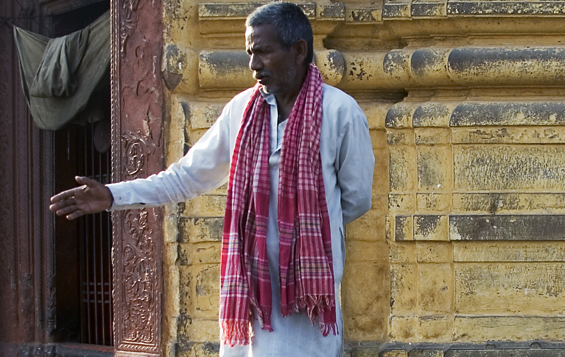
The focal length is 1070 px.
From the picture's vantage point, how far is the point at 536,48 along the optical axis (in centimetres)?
445

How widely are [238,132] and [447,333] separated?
1.39 meters

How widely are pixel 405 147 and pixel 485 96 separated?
40cm

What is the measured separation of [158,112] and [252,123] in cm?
120

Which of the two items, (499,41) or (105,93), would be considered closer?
(499,41)

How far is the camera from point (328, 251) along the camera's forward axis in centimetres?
339

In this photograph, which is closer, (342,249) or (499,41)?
(342,249)

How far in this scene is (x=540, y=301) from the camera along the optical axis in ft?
14.2

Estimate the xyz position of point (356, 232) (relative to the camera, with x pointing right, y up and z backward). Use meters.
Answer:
(0.32, -0.23, -4.58)

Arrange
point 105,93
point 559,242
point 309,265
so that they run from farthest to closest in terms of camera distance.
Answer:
point 105,93 → point 559,242 → point 309,265

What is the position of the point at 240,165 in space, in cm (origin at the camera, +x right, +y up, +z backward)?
(-13, 4, -352)

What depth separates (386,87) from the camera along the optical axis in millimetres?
4646

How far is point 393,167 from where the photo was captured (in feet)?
14.8

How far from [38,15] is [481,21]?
134 inches

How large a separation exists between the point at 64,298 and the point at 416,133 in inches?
121

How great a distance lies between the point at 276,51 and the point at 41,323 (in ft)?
12.4

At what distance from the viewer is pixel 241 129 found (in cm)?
357

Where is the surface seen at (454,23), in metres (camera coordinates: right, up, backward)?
(0.72, 0.65, -4.51)

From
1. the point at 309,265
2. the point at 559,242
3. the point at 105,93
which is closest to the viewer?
the point at 309,265

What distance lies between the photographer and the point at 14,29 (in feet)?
22.1

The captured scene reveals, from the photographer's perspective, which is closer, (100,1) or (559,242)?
(559,242)

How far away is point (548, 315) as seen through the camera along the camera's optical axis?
431cm

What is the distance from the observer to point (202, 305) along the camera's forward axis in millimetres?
4550
